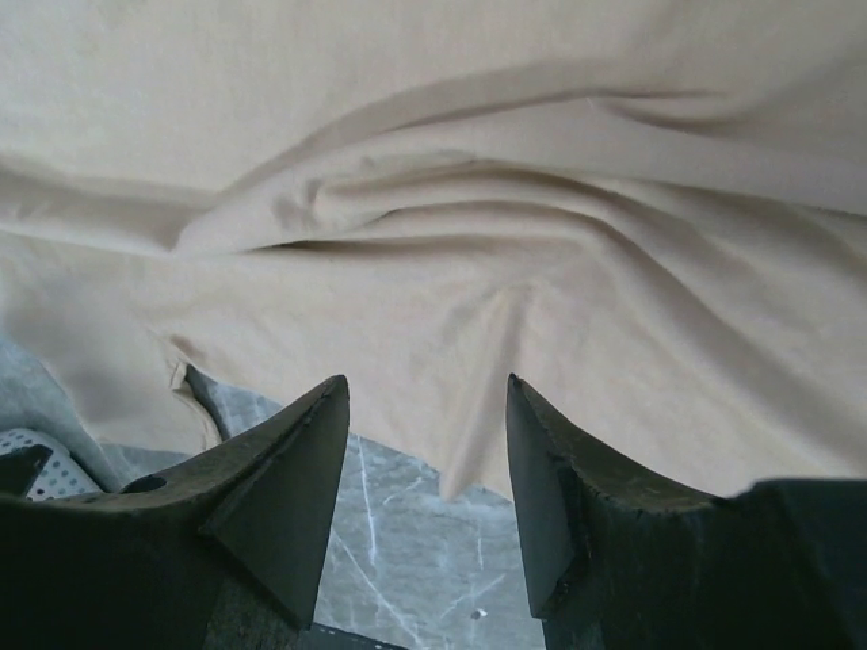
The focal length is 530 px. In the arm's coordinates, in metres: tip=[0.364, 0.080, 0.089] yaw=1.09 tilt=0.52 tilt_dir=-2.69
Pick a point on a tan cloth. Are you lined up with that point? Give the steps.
Tan cloth: at (600, 202)
Where the gripper would land: (515, 273)
Error right in the image ≈ 0.027 m
Error up in the image ≈ 0.032 m
Image right, in the arm's axes = (cos(yaw), sin(yaw)) = (cos(1.09), sin(1.09)) = (0.462, 0.887)
Image up, in the arm's axes = (-sin(yaw), cos(yaw)) = (-0.887, 0.462)
Move = error right × image right + error up × image up = 0.027 × (0.462, 0.887) + 0.032 × (-0.887, 0.462) = (-0.016, 0.039) m
Target = tip + move = (0.364, 0.080) + (-0.016, 0.039) = (0.348, 0.119) m
Length of the move = √((-0.016)² + 0.039²) = 0.042 m
Lined up (within 0.02 m)? 0.042 ≥ 0.02, so no
